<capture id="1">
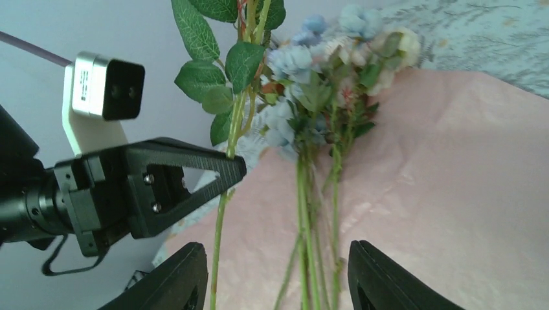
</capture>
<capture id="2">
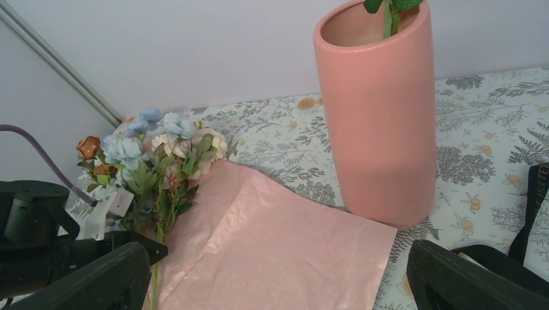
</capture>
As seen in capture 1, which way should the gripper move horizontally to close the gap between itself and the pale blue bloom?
right
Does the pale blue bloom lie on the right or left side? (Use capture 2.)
left
